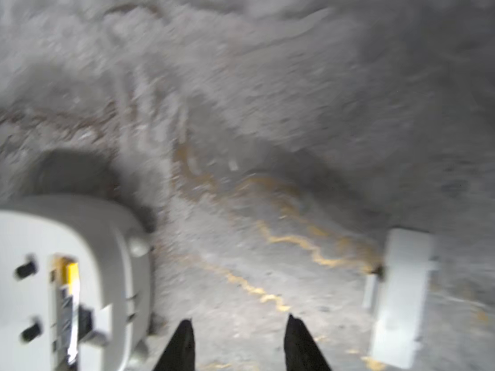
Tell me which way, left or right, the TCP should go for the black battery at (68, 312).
left

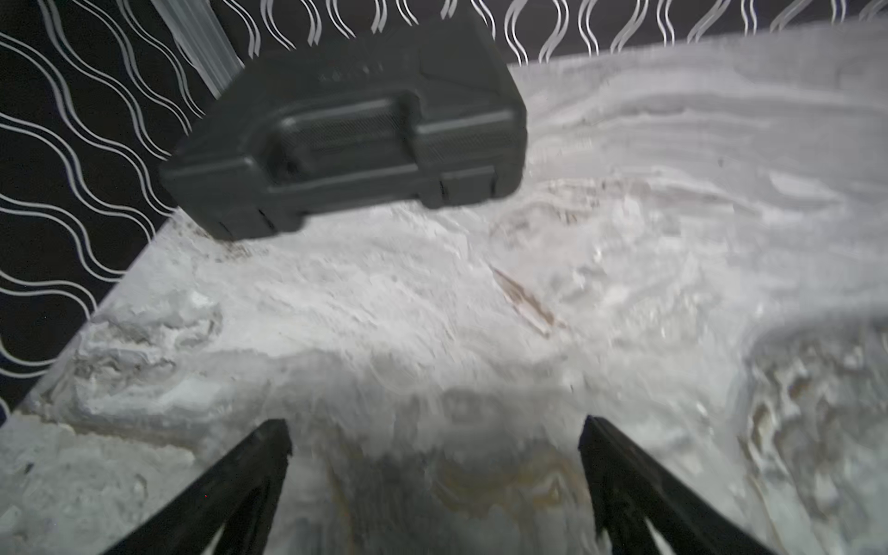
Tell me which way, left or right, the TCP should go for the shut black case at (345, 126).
left

